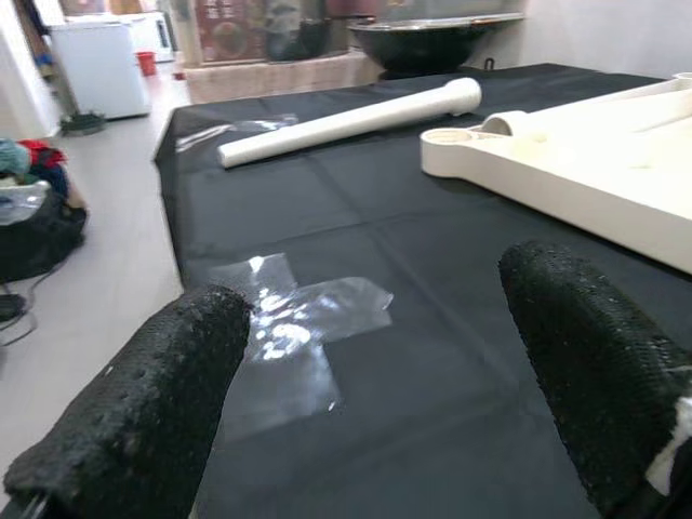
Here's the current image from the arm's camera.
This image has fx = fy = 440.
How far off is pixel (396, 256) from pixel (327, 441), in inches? Approximately 6 in
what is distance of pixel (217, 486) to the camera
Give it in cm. Approximately 18 cm
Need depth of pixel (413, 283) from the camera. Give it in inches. Approximately 12 in
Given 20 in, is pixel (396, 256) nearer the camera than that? Yes
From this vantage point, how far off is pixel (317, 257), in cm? Approximately 33 cm
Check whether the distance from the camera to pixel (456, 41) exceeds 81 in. No
